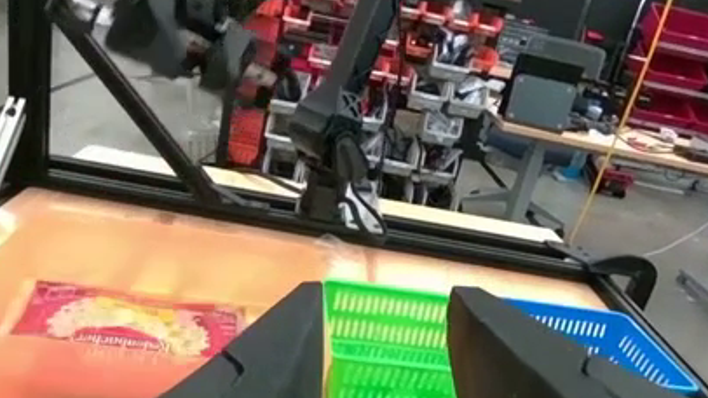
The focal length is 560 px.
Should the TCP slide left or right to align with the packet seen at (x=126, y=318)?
Left
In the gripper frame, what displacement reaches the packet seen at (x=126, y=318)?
15.9 cm left / 16.5 cm down / 26.1 cm forward
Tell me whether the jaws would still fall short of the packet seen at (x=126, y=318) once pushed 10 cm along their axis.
Yes
